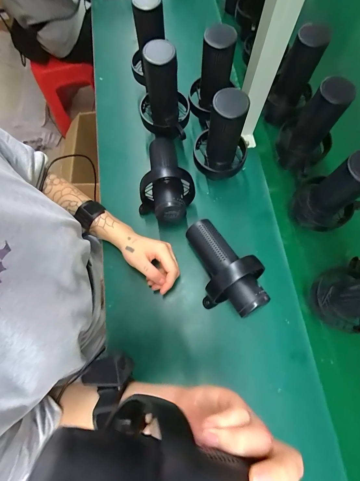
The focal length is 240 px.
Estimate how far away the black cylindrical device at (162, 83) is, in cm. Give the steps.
Opposite edges: (166, 40), (161, 136)
Actual size ≈ 17.4 cm
Size in pixels = √((166 − 161)² + (136 − 40)²) = 96 px
Distance from the camera = focal length × actual size / size in pixels = 240 × 17.4 / 96 = 43.5 cm
